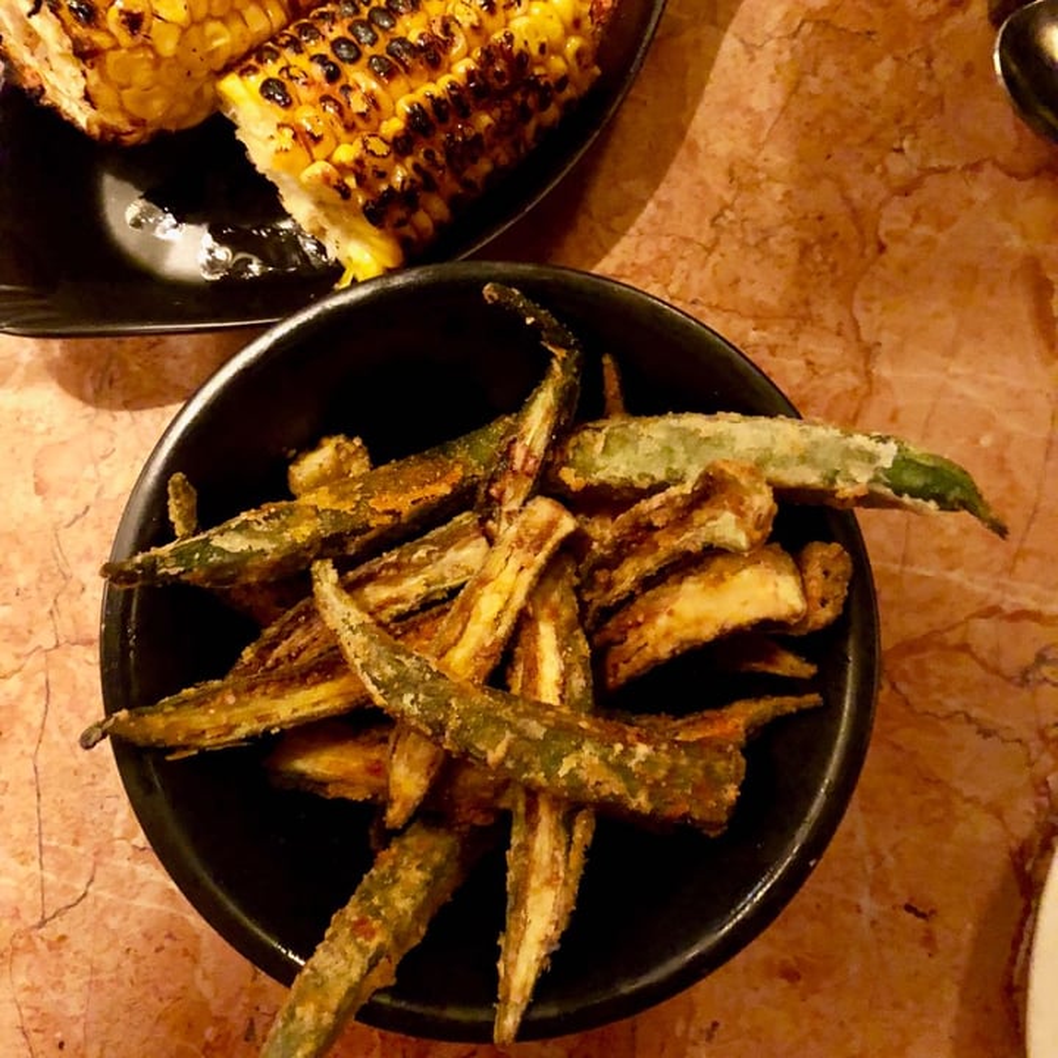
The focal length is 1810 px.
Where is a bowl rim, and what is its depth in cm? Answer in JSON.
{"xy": [664, 972], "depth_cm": 29.7}
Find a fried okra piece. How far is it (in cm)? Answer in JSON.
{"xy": [538, 810], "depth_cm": 29.2}
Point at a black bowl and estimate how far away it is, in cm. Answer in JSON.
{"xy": [319, 845], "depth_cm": 31.8}
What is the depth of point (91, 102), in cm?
36.2
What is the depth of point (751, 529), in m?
0.286
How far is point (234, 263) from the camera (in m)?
0.384
